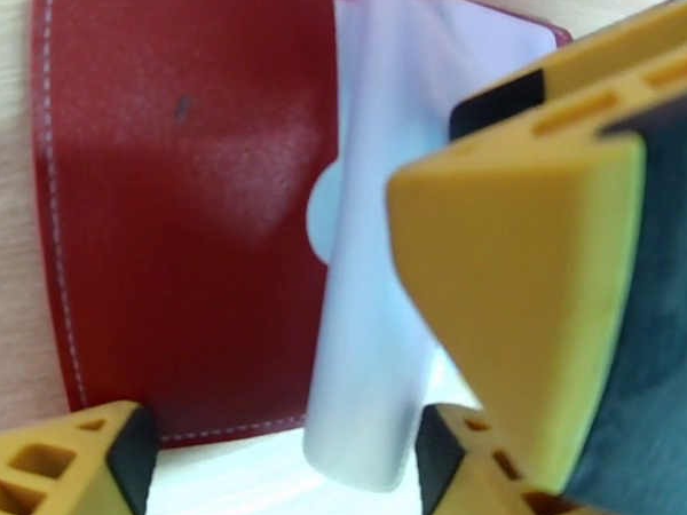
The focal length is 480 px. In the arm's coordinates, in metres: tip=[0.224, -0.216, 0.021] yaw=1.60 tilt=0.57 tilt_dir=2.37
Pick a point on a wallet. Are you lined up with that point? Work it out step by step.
Wallet: pixel (184, 61)
Where the gripper would land: (266, 404)
Error right in the picture ≈ -0.017 m
Error up in the picture ≈ 0.072 m
Picture right, in the arm's axes = (cos(yaw), sin(yaw)) = (cos(1.60), sin(1.60)) = (-0.029, 1.000)
Picture up, in the arm's axes = (-sin(yaw), cos(yaw)) = (-1.000, -0.029)
Move = error right · picture right + error up · picture up = -0.017 · (-0.029, 1.000) + 0.072 · (-1.000, -0.029) = (-0.072, -0.019) m
Goal = tip + move = (0.224, -0.216) + (-0.072, -0.019) = (0.152, -0.235) m
Length of the move = √((-0.072)² + (-0.019)²) = 0.074 m
Lined up (within 0.02 m)? 0.074 ≥ 0.02, so no
